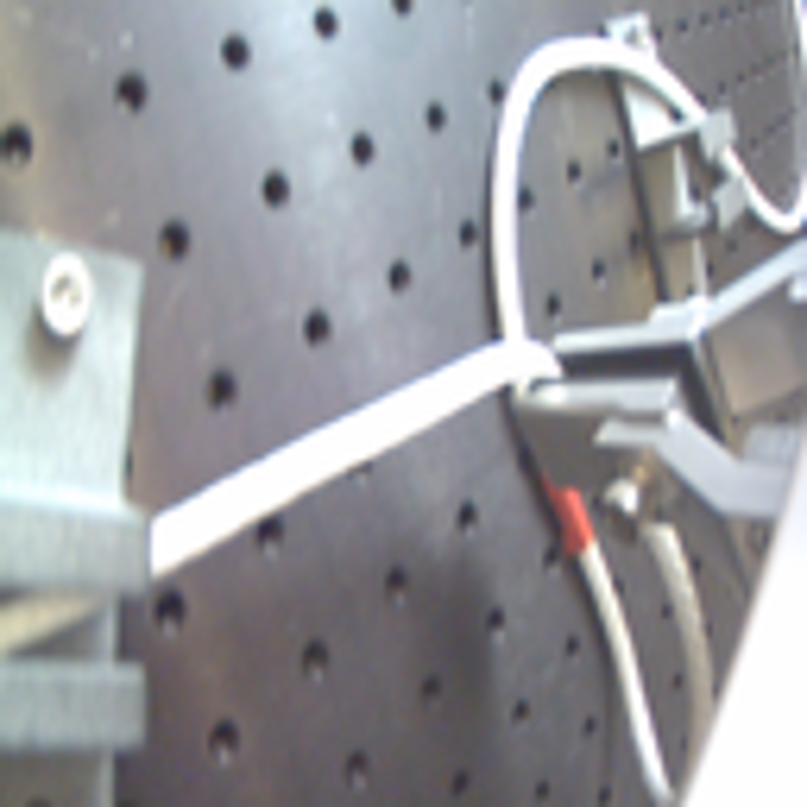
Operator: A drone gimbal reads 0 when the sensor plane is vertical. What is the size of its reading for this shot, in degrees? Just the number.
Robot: 54
